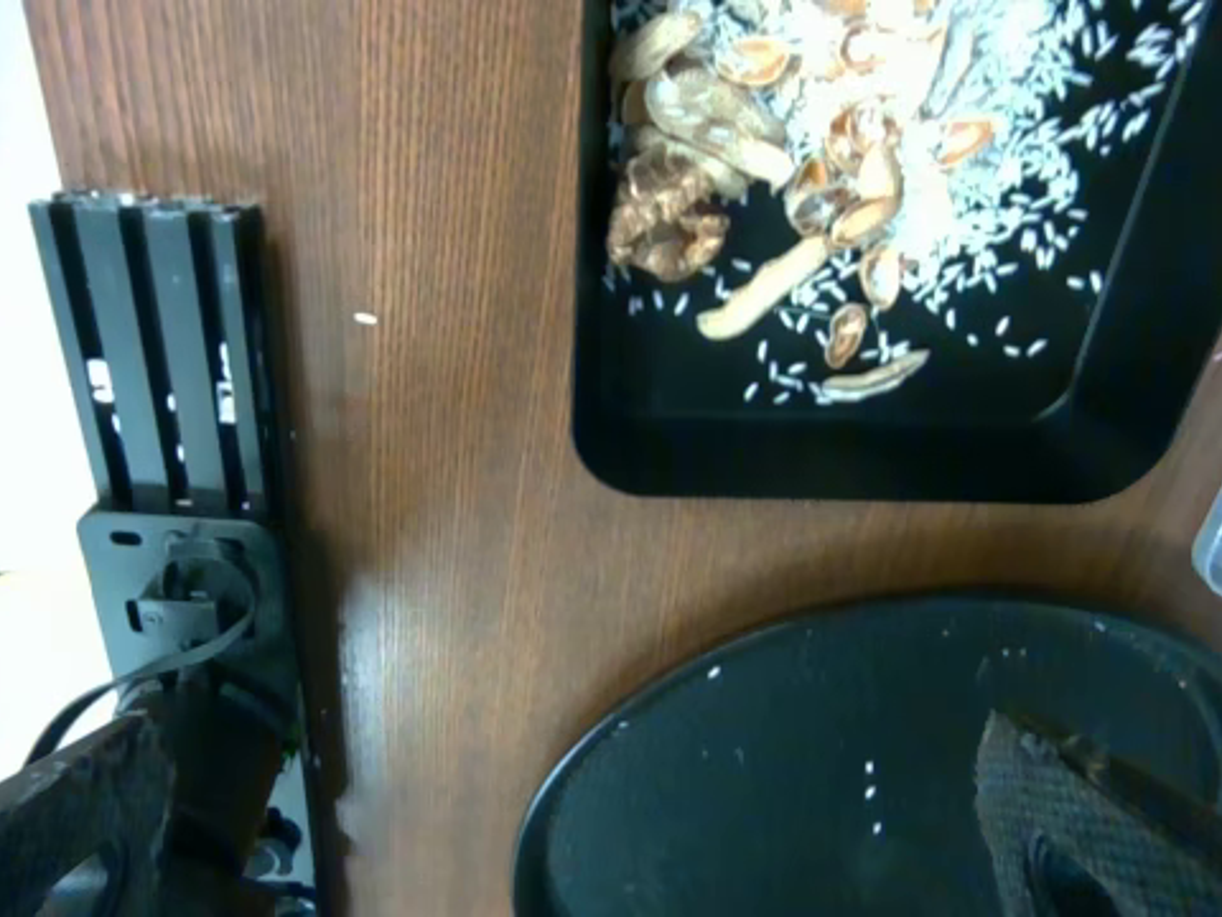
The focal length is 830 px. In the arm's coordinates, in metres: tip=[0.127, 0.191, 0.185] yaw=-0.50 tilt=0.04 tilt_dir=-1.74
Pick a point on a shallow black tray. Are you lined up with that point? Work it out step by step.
Shallow black tray: pixel (1047, 434)
Spot straight below the gripper: (573, 291)
Error right in the image ≈ 0.167 m
Error up in the image ≈ -0.053 m
Image right, in the arm's axes = (cos(yaw), sin(yaw)) = (cos(-0.50), sin(-0.50)) = (0.878, -0.479)
Image up, in the arm's axes = (-sin(yaw), cos(yaw)) = (0.479, 0.878)
Move = error right × image right + error up × image up = 0.167 × (0.878, -0.479) + (-0.053) × (0.479, 0.878) = (0.121, -0.127) m
Target = tip + move = (0.127, 0.191) + (0.121, -0.127) = (0.248, 0.064) m
Distance to move = √(0.121² + (-0.127)²) = 0.175 m
Lined up (within 0.02 m)? 0.175 ≥ 0.02, so no
